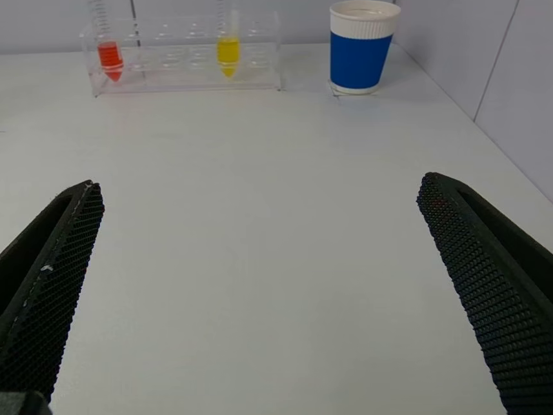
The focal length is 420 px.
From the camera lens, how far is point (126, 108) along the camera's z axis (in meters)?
0.477

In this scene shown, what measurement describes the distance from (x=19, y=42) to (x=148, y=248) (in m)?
0.539

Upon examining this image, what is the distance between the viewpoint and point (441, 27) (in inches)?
20.88

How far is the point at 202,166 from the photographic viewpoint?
38.5cm

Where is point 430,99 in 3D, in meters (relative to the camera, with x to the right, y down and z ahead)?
(0.176, -0.125, 0.509)

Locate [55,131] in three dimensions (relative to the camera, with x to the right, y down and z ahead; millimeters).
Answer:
(-240, -83, 432)

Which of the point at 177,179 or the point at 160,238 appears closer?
the point at 160,238

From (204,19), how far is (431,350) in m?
0.575

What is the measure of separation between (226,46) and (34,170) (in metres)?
0.262

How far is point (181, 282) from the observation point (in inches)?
10.85

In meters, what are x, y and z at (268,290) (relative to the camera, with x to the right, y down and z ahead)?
(-0.006, 0.054, 0.274)

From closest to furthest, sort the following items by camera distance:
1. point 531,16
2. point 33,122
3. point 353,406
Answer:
point 353,406 < point 531,16 < point 33,122

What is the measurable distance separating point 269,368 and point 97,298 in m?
0.120

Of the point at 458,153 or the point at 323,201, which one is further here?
the point at 458,153

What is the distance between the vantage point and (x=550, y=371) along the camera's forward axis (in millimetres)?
78

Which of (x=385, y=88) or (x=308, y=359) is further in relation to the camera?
(x=385, y=88)

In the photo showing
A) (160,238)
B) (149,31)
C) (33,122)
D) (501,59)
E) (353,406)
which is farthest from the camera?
(149,31)

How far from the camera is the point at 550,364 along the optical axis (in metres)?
0.078

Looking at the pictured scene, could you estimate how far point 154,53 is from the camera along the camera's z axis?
618 mm

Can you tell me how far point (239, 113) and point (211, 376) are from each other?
12.52 inches

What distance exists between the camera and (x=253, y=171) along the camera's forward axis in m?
0.382

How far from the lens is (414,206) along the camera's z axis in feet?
1.145

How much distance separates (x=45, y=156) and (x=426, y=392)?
1.235ft
